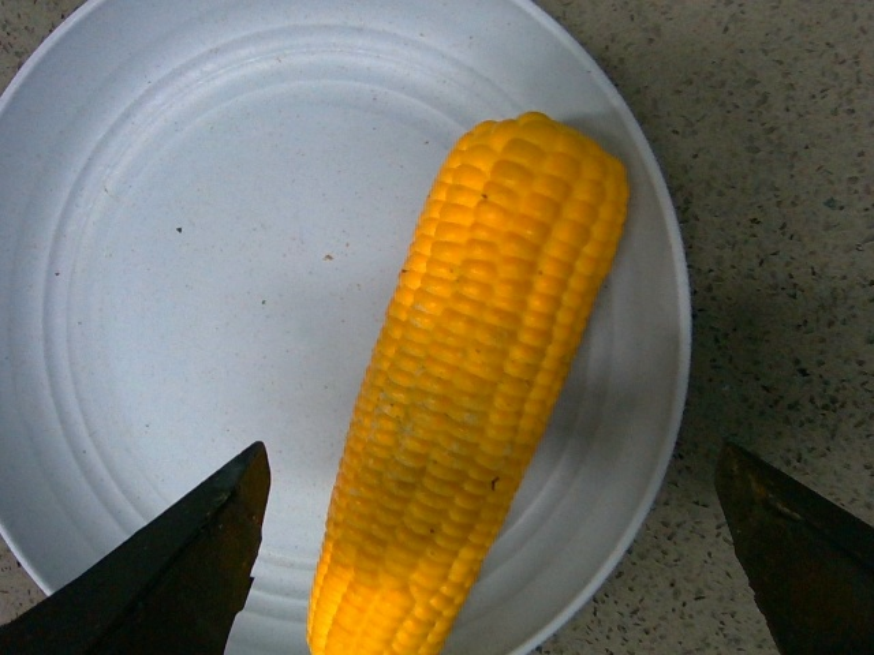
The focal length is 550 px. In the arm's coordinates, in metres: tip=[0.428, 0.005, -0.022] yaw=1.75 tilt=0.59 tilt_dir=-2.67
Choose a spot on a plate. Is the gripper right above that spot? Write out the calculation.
Plate: at (220, 164)
Where the gripper would land: (490, 439)
Gap right in the image ≈ -0.091 m
Gap up in the image ≈ 0.079 m
Image right, in the arm's axes = (cos(yaw), sin(yaw)) = (cos(1.75), sin(1.75)) = (-0.178, 0.984)
Image up, in the arm's axes = (-sin(yaw), cos(yaw)) = (-0.984, -0.178)
Move = gap right × image right + gap up × image up = -0.091 × (-0.178, 0.984) + 0.079 × (-0.984, -0.178) = (-0.062, -0.104) m
New position = tip + move = (0.428, 0.005) + (-0.062, -0.104) = (0.366, -0.099) m
Distance to move = √((-0.062)² + (-0.104)²) = 0.121 m
Lined up (within 0.02 m)? 0.121 ≥ 0.02, so no
